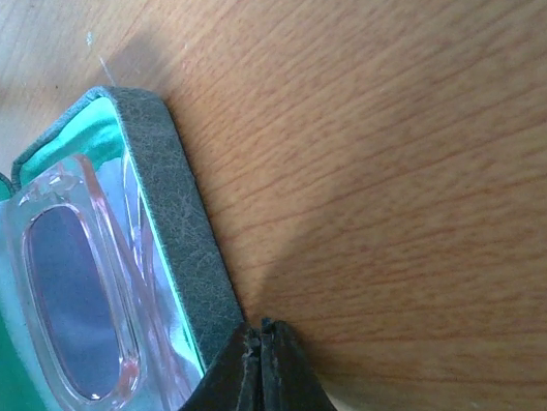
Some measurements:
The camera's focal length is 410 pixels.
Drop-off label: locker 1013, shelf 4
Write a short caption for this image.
Open green-lined case on wood
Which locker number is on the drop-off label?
The label says locker 1013.
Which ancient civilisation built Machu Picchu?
The Inca
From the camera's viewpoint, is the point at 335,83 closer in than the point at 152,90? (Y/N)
Y
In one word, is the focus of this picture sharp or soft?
Soft
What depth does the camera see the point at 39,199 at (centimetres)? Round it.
The z-distance from the camera to the point at 39,199 is 12 centimeters.
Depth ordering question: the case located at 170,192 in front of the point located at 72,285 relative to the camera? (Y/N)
Y
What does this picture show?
A clear plastic object sits in an open dark-edged case with a green lining on a wood-grain surface, with dark gripper tips at the bottom edge.
